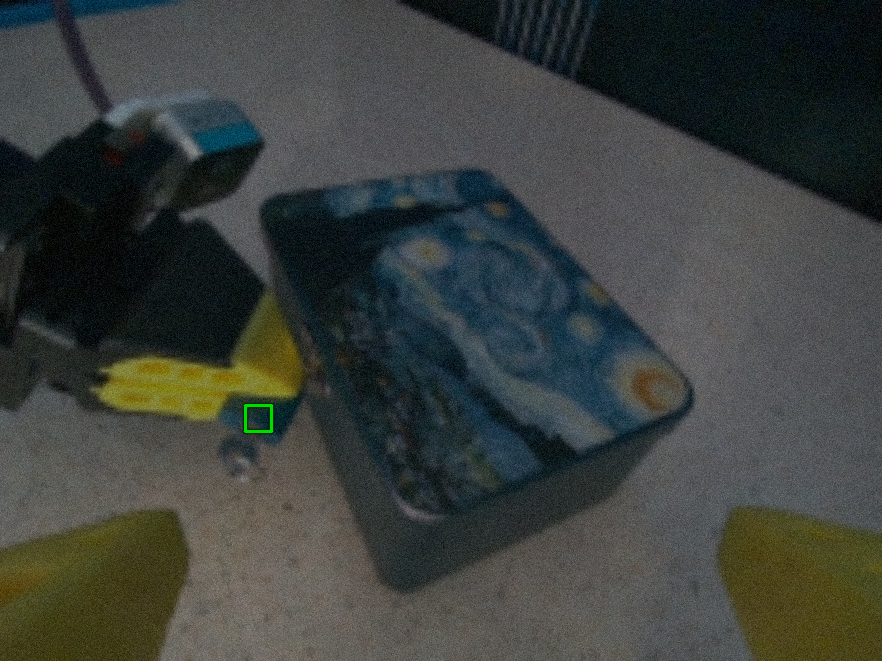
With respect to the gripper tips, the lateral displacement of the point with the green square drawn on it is 0.069 m to the left.
